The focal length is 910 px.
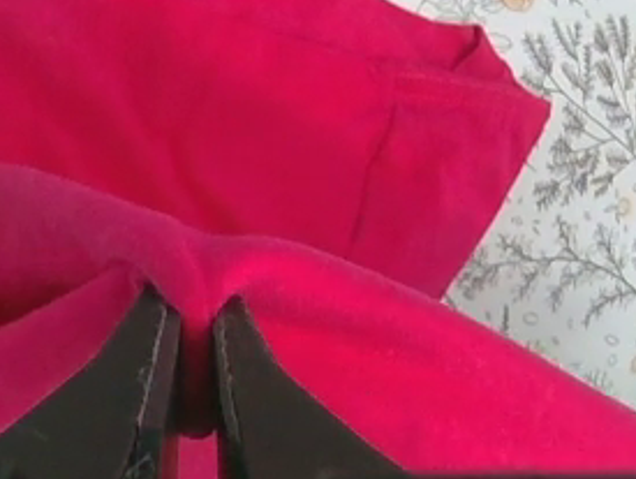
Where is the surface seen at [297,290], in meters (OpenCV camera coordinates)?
(-0.004, 0.009, 0.162)

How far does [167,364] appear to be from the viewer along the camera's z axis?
11.3 centimetres

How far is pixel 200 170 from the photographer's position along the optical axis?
1.043 ft

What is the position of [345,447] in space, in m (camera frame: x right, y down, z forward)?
(0.002, 0.019, 0.085)

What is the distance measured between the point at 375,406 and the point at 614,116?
32.4 centimetres

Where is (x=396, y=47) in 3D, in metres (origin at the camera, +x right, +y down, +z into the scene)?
(0.031, -0.077, 0.368)

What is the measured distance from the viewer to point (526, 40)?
1.385 ft

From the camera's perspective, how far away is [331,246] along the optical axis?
0.352 meters

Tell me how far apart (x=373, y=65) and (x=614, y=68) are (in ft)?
0.531

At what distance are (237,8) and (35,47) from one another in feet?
0.254

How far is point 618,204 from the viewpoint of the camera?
481 millimetres

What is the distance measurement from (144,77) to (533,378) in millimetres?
160

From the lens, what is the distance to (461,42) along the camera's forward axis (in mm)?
391

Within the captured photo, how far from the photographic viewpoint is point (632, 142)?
481mm

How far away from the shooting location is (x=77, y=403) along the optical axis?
0.092m

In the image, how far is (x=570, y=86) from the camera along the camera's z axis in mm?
445

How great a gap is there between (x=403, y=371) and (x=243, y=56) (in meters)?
0.164

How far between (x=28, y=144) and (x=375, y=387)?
15.0 centimetres
